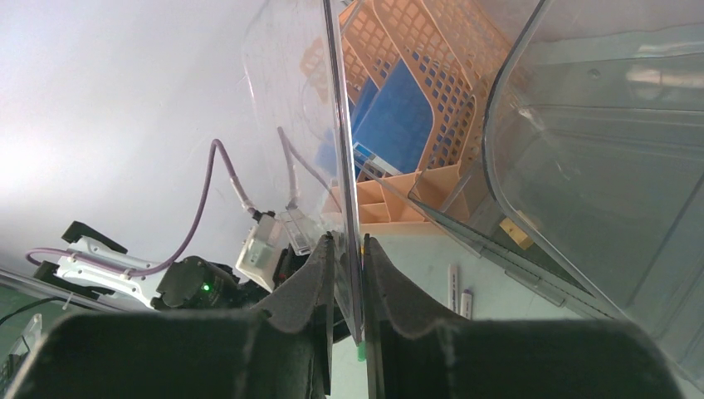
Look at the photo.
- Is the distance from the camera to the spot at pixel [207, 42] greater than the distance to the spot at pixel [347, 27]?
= Yes.
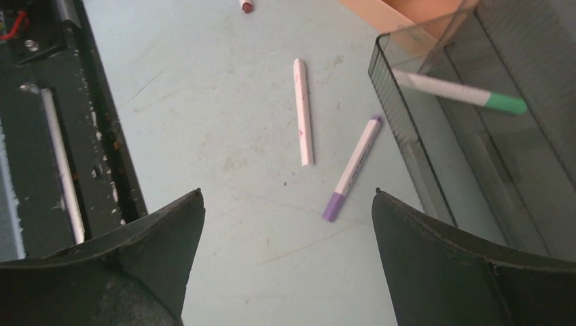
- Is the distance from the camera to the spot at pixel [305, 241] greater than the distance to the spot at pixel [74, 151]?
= No.
